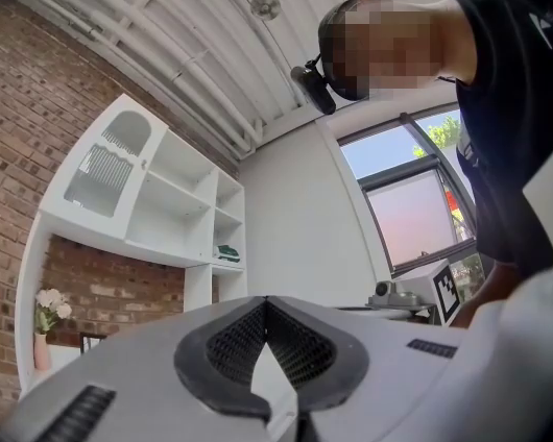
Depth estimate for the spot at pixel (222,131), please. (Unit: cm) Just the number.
147.8

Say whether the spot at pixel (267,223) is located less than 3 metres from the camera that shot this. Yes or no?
yes

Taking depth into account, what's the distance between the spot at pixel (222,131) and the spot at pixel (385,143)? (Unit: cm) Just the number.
179.1

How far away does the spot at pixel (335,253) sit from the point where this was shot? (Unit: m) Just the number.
1.057

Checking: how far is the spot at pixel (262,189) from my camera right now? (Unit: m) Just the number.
1.591

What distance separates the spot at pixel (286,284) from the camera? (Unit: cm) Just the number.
111.5

